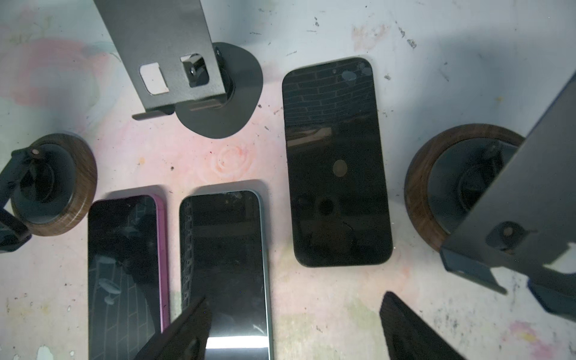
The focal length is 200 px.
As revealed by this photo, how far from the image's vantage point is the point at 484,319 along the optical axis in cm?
13.9

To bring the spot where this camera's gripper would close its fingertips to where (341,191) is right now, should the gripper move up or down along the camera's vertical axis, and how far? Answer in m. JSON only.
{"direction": "up", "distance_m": 0.047}

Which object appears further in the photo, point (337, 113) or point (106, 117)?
point (106, 117)

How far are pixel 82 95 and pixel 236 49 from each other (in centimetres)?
16.9

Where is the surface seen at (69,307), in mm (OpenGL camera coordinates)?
(-206, -103, -187)

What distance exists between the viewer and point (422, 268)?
5.80 inches

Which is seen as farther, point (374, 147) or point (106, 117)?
point (106, 117)

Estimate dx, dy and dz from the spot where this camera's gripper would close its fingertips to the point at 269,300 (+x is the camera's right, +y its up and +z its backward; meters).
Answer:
(-0.017, -0.031, -0.064)

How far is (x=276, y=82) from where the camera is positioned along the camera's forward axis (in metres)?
0.178

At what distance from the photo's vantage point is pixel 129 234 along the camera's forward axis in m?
0.174

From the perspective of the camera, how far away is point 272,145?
6.81 inches

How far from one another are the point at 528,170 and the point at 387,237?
0.080 meters

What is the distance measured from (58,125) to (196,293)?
22.0 cm

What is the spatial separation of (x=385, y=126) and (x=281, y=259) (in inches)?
5.08

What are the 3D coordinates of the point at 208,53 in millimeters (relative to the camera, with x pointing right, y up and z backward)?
(-50, 76, -122)

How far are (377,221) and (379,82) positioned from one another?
0.345 feet

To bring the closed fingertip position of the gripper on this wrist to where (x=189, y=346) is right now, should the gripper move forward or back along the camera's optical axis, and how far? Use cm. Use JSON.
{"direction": "back", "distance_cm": 1.8}

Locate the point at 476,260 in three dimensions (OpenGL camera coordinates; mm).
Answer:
(93, -34, -103)

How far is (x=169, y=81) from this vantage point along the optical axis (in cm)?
12.9

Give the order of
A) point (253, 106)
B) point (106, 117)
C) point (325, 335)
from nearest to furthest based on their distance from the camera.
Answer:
point (325, 335) → point (253, 106) → point (106, 117)

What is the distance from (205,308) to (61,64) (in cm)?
29.9

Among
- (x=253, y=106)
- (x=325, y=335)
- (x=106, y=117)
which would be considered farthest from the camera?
(x=106, y=117)

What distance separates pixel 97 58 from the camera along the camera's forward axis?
21.0 cm

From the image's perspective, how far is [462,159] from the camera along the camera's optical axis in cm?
14.1

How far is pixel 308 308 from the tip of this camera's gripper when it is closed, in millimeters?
72

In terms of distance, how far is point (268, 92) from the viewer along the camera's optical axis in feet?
0.585

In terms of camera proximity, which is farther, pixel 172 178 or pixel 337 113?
pixel 172 178
